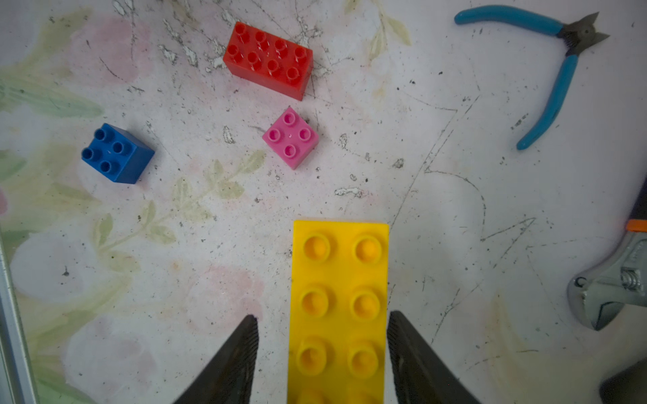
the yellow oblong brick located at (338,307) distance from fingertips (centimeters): 3
